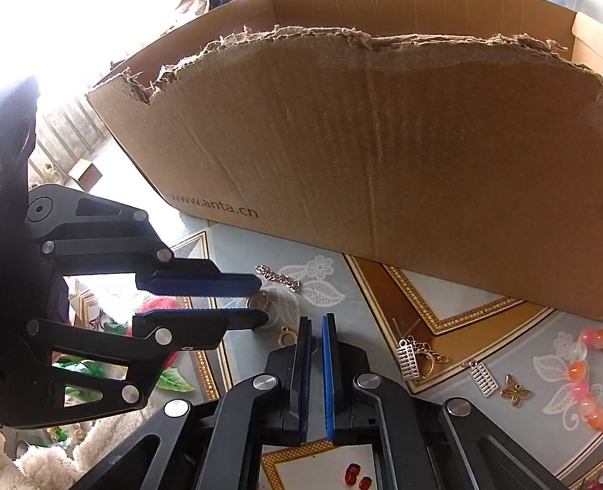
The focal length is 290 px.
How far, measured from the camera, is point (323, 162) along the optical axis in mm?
84

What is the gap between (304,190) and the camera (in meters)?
0.10

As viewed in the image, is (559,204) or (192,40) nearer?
(559,204)

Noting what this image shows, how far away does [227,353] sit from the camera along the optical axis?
11.8cm

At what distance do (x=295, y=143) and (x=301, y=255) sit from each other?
2.48 inches

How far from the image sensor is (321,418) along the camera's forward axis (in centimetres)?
9.0

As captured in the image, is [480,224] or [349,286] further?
[349,286]

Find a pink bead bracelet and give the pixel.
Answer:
[601, 384]

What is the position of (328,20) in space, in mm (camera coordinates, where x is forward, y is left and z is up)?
(210, -21, 214)

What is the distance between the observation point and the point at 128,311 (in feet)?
0.47

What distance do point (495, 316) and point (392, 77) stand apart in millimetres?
95

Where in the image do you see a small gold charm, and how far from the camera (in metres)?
(287, 335), 0.115 metres

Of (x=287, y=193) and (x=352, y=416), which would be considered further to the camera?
(x=287, y=193)

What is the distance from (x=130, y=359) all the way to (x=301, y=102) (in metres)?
0.10

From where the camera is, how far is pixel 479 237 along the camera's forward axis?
3.09 inches

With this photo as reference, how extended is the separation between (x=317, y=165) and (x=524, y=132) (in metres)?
0.06

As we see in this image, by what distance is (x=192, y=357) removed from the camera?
0.12m

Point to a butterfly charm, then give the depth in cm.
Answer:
(516, 391), 7.2 cm

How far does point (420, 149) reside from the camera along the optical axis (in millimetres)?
64

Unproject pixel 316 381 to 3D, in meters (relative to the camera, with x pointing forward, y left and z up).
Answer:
(0.096, -0.005, -0.049)
